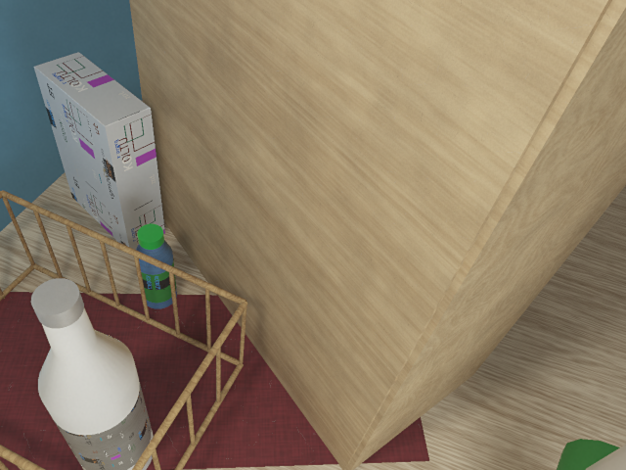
Of the box at x=104, y=145 and the spot at pixel x=83, y=172, the one with the larger depth is the spot at pixel x=83, y=172.
The bottle at x=152, y=273 is at a depth of 64 cm.
Between the spot at pixel x=264, y=352 and the spot at pixel x=161, y=0, the more distant from the lens is the spot at pixel x=264, y=352.
The distance from the camera to the spot at pixel x=450, y=272 is 32 cm.
In this image, the depth of the spot at pixel x=530, y=110 is roughly 23 cm.
The camera sees the spot at pixel x=236, y=299 at a depth of 55 cm.
From where the picture was taken, the spot at pixel x=44, y=411 is about 59 cm away.
The distance of the box at x=104, y=145 from the bottle at x=152, y=273 is about 16 cm.
